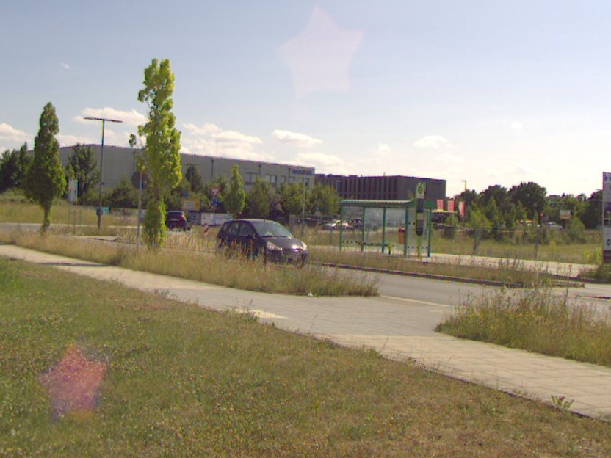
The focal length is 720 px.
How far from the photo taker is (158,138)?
71.3 feet

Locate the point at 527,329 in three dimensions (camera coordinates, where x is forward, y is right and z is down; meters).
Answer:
(9.74, 2.82, 1.24)

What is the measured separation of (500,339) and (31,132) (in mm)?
25638

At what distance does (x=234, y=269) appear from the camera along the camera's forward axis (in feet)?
52.0

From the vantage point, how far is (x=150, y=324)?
8.06m

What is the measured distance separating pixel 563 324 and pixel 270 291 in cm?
540

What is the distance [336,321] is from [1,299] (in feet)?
15.0

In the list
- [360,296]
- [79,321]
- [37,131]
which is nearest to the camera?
[79,321]

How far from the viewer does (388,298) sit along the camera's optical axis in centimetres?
1440

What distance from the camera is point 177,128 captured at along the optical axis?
72.0ft

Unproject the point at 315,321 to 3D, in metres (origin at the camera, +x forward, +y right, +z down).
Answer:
(9.73, 0.10, 1.17)

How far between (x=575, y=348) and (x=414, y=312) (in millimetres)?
3569

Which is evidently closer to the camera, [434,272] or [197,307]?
[197,307]

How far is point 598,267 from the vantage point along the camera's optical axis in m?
25.0

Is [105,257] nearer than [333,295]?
No

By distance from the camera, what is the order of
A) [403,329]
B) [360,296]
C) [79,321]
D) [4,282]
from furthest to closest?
1. [360,296]
2. [4,282]
3. [403,329]
4. [79,321]

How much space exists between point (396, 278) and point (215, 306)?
382 inches

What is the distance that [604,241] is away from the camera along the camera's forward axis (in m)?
25.4

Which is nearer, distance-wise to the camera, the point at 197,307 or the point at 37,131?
the point at 197,307

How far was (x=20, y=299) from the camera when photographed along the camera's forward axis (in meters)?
9.30

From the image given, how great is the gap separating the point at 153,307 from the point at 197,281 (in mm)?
5818

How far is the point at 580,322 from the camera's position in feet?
31.7

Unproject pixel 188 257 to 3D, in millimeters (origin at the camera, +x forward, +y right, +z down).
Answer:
(18142, -3010, 712)
